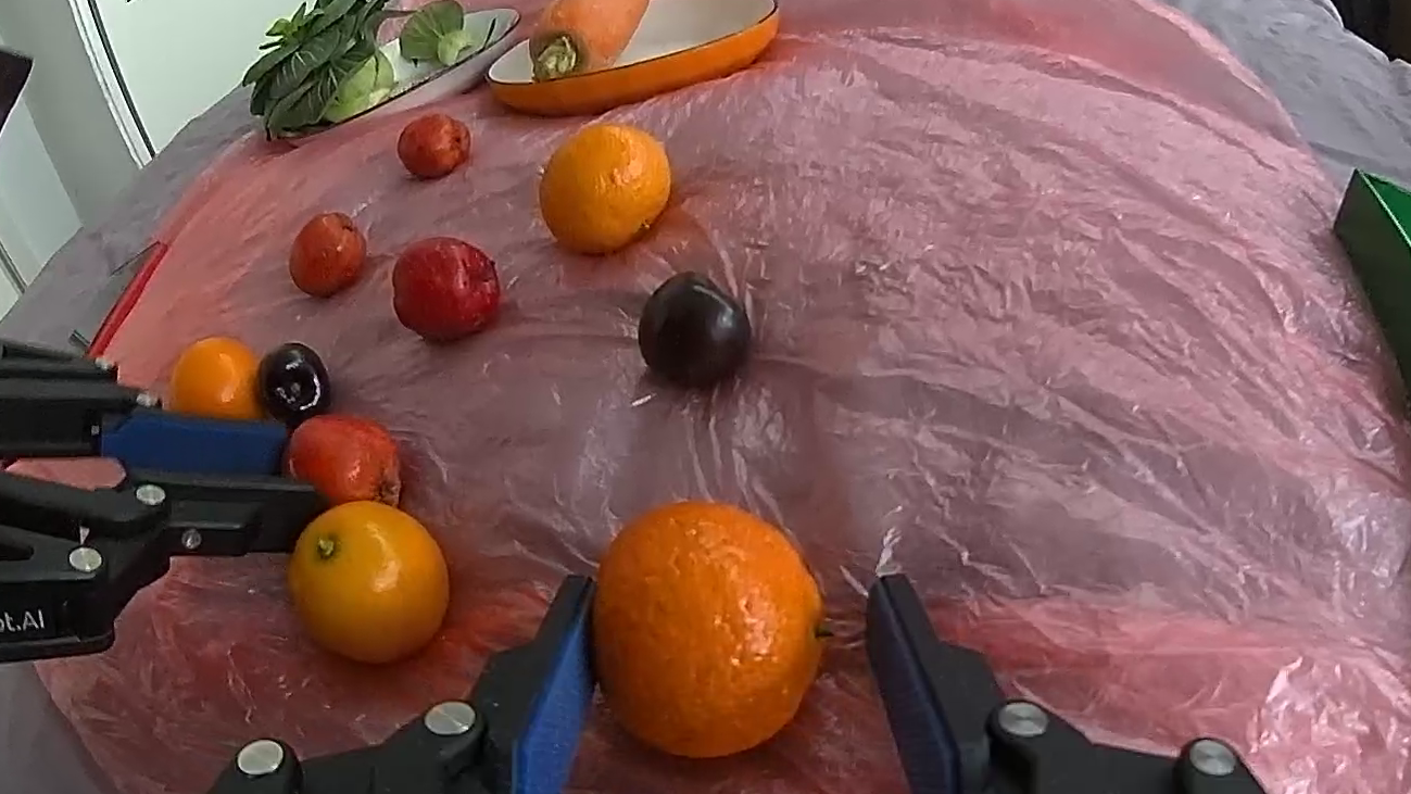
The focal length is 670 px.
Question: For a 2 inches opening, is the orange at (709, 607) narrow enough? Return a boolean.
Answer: True

